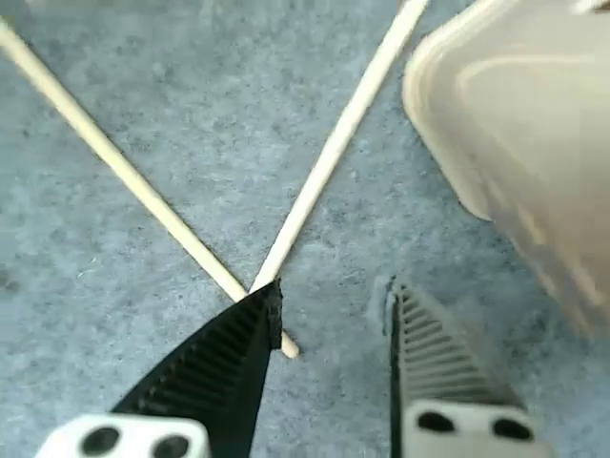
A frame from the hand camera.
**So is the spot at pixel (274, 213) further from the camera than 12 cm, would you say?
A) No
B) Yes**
B

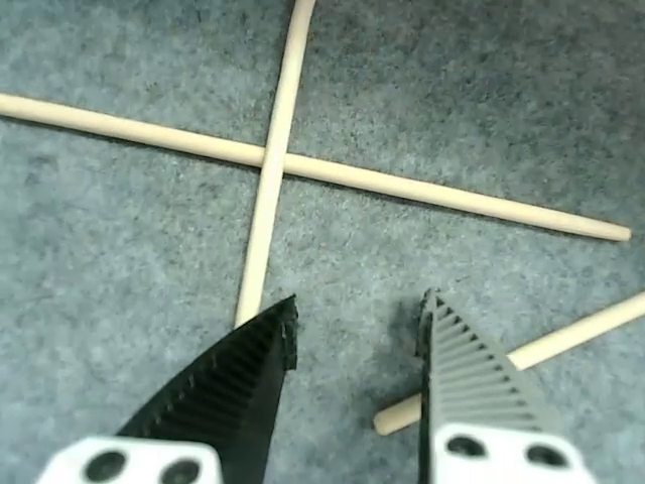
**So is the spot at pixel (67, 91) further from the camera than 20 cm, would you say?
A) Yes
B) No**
B

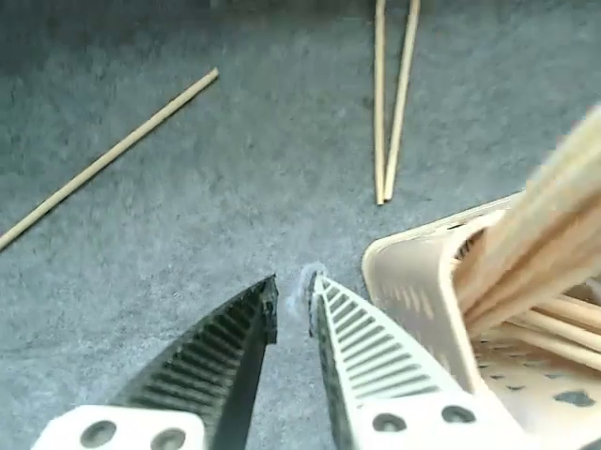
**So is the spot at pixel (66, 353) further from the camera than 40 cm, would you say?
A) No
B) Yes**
A

